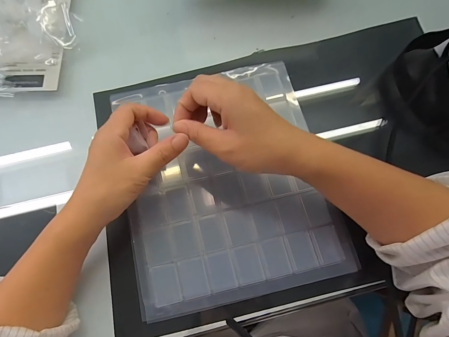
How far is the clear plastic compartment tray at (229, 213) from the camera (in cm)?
30.4
